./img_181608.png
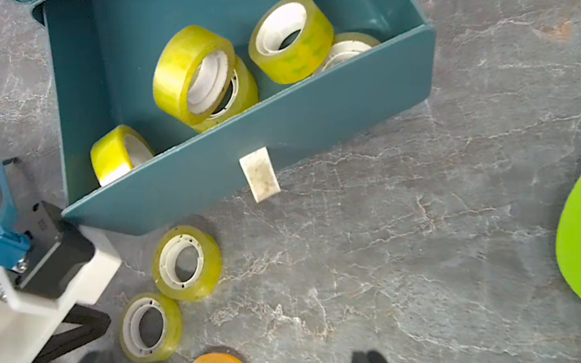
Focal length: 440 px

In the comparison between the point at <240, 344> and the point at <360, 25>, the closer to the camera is the point at <360, 25>.
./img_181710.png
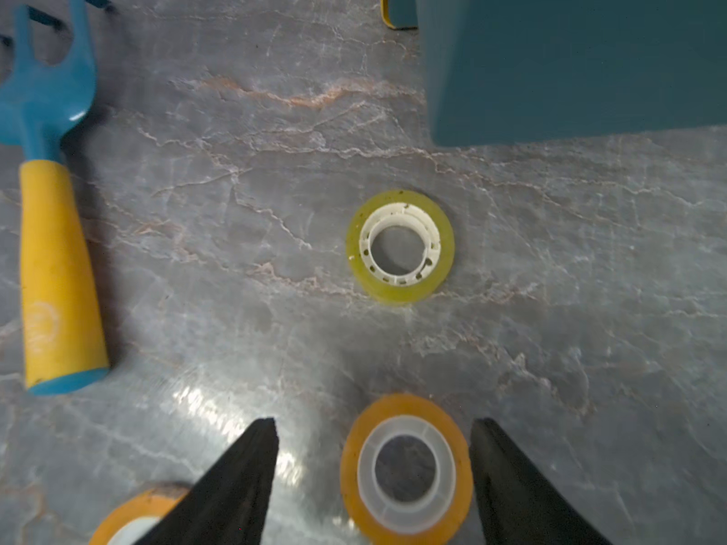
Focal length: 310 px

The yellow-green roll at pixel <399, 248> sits 5.8 inches from the camera.
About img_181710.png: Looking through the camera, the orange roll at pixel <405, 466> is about 5.2 inches away.
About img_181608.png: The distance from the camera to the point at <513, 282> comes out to 10.7 inches.
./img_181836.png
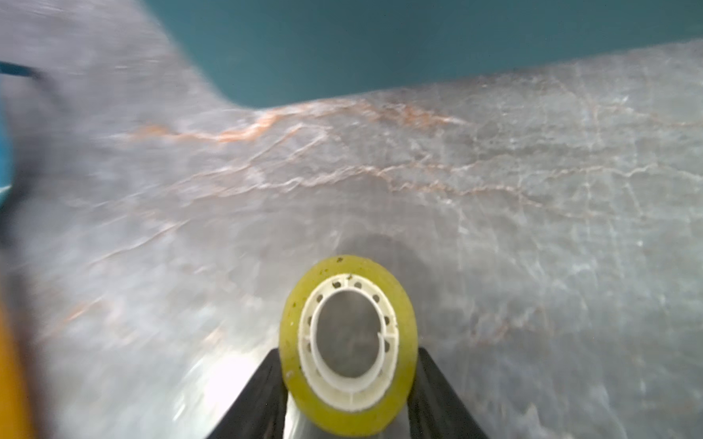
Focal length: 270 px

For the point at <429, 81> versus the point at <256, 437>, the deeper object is the point at <429, 81>.
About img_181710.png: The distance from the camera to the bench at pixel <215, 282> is 5.9 inches.
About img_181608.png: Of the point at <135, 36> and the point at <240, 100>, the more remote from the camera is the point at <135, 36>.
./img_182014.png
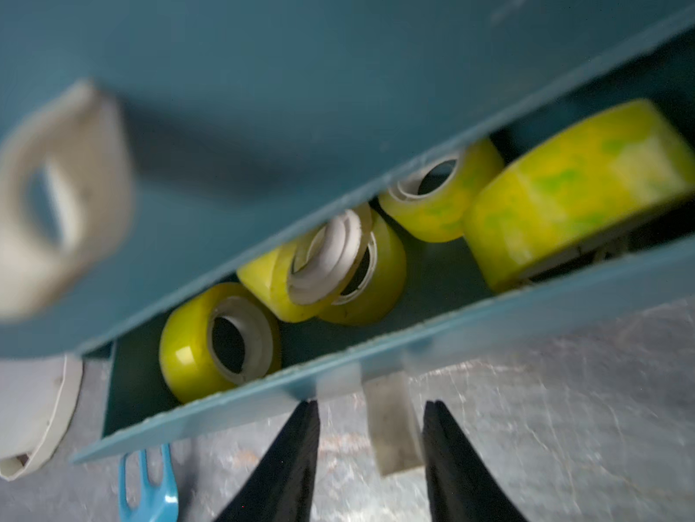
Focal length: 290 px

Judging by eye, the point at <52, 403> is 14.8 inches from the camera.
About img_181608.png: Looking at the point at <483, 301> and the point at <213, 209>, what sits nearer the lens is the point at <483, 301>.
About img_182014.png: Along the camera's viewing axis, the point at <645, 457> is 5.0 inches out.
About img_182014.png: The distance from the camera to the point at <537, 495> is 5.6 inches.
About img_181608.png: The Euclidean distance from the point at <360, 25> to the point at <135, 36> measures 6.1 inches.
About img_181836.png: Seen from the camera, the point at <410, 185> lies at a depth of 4.8 inches.
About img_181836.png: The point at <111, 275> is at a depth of 4.8 inches.
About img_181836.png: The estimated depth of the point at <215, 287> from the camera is 4.6 inches.
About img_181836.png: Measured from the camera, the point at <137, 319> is 4.6 inches away.
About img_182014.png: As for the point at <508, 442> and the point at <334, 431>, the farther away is the point at <334, 431>.
